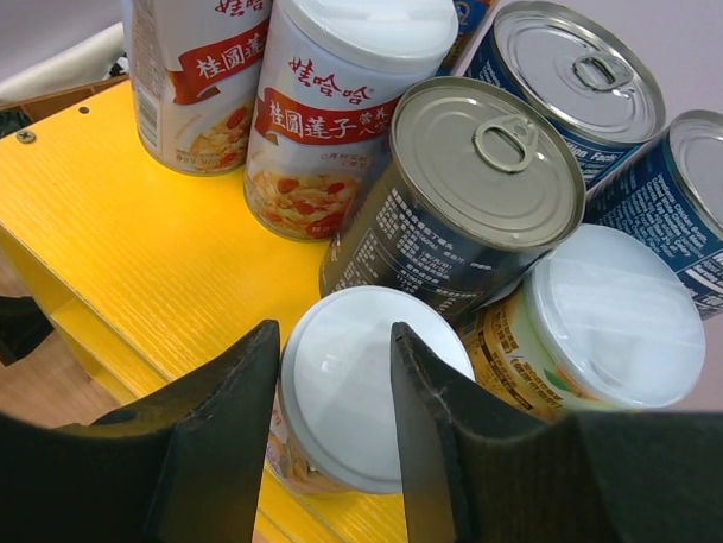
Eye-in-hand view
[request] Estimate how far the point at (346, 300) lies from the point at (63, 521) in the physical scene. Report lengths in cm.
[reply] Straight line: 10.9 cm.
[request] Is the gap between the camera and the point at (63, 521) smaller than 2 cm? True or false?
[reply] False
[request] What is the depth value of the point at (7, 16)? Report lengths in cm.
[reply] Around 54.9 cm.
